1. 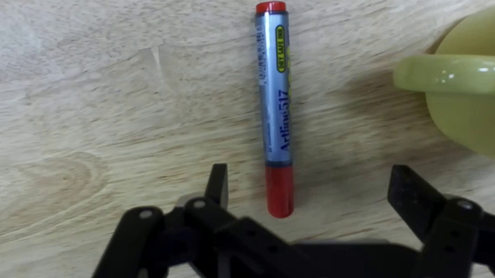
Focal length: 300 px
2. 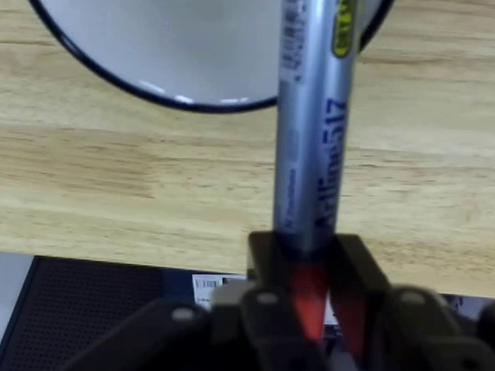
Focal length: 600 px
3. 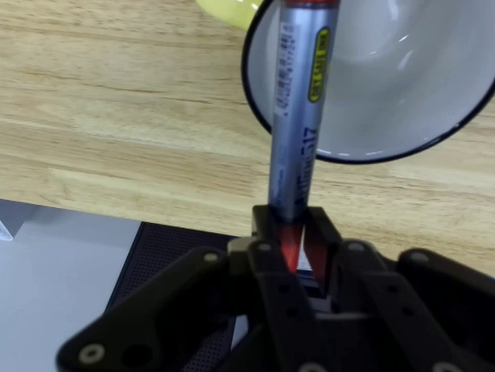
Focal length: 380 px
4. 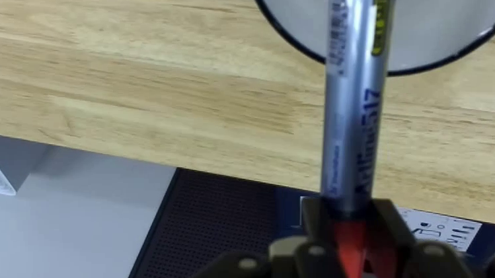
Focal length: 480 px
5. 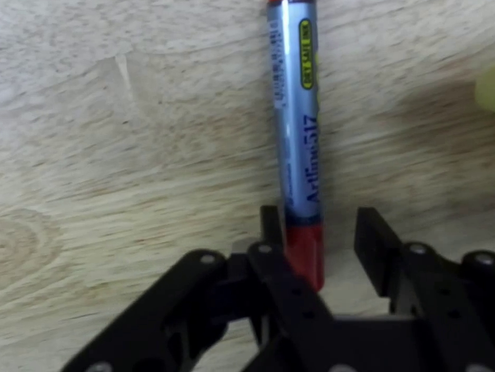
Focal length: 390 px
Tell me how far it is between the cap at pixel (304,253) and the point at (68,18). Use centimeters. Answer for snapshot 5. 13.6
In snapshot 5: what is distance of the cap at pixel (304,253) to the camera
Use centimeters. 16.6
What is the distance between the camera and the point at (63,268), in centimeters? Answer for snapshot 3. 100.0
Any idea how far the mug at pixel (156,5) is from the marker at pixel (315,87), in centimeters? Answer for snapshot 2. 7.8
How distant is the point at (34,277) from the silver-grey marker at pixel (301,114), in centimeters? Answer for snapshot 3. 106.6
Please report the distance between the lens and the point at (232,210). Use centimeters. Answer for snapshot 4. 102.6
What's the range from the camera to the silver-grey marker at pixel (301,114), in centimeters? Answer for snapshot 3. 13.6
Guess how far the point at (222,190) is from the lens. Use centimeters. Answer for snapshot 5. 17.7
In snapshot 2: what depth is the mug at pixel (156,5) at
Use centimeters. 19.2
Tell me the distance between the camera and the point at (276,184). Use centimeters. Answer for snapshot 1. 18.5
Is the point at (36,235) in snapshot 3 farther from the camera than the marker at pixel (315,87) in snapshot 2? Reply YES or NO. YES
